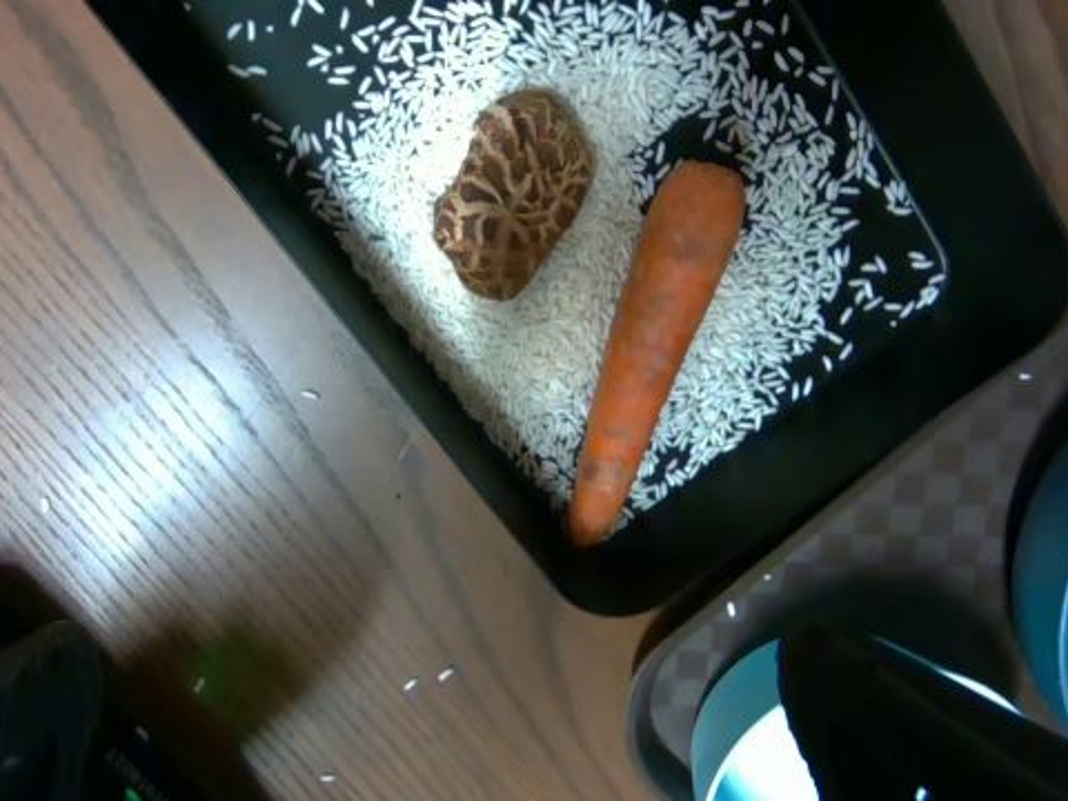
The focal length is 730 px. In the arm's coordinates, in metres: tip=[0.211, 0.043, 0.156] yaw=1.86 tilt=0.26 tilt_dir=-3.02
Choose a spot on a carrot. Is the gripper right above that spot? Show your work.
Carrot: pixel (695, 212)
Going straight down, the gripper lands at: (419, 413)
Offset right in the picture ~ 0.082 m
Offset up in the picture ~ 0.065 m
Picture right, in the arm's axes = (cos(yaw), sin(yaw)) = (cos(1.86), sin(1.86)) = (-0.285, 0.958)
Picture up, in the arm's axes = (-sin(yaw), cos(yaw)) = (-0.958, -0.285)
Move = offset right * picture right + offset up * picture up = 0.082 * (-0.285, 0.958) + 0.065 * (-0.958, -0.285) = (-0.086, 0.060) m
Goal = tip + move = (0.211, 0.043) + (-0.086, 0.060) = (0.125, 0.103) m
Distance to move = sqrt((-0.086)**2 + 0.060**2) = 0.105 m
Lined up (within 0.02 m)? 0.105 >= 0.02, so no
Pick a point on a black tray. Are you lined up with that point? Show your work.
Black tray: pixel (726, 519)
Going straight down, the gripper lands at: (419, 413)
Offset right in the picture ~ 0.105 m
Offset up in the picture ~ -0.035 m
Picture right, in the arm's axes = (cos(yaw), sin(yaw)) = (cos(1.86), sin(1.86)) = (-0.285, 0.958)
Picture up, in the arm's axes = (-sin(yaw), cos(yaw)) = (-0.958, -0.285)
Move = offset right * picture right + offset up * picture up = 0.105 * (-0.285, 0.958) + (-0.035) * (-0.958, -0.285) = (0.004, 0.111) m
Goal = tip + move = (0.211, 0.043) + (0.004, 0.111) = (0.215, 0.154) m
Distance to move = sqrt(0.004**2 + 0.111**2) = 0.111 m
Lined up (within 0.02 m)? 0.111 >= 0.02, so no
